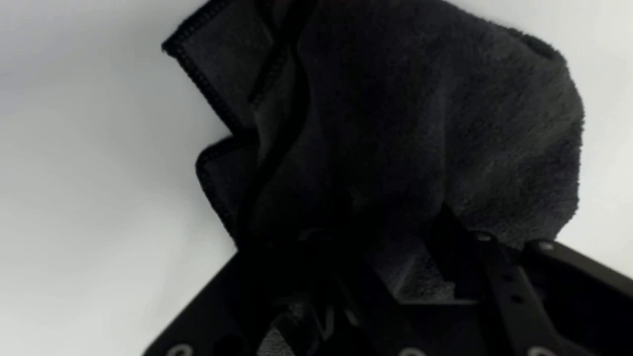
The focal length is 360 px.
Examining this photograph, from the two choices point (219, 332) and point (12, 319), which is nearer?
point (219, 332)

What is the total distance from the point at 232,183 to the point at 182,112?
3.9 centimetres

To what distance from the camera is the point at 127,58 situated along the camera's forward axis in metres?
0.15

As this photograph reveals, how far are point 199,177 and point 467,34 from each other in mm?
124

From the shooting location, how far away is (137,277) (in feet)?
0.56

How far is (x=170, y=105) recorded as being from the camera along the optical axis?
0.521ft

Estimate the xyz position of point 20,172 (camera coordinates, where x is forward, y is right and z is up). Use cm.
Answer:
(15.7, -12.8, 0.3)

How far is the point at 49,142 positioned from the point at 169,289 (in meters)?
0.08

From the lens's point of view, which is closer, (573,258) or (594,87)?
(573,258)

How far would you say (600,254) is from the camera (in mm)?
194

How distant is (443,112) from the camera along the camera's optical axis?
0.14 metres

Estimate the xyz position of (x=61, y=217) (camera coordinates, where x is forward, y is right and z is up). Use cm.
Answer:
(16.2, -11.4, -1.7)

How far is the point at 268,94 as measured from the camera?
14.5 cm

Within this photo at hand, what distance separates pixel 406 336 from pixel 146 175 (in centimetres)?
13.4

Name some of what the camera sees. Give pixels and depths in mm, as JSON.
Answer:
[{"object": "black towel", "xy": [396, 123], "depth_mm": 137}]

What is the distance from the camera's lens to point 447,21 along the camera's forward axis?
135 millimetres

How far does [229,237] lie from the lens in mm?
171

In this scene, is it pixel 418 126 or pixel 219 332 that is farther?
pixel 418 126
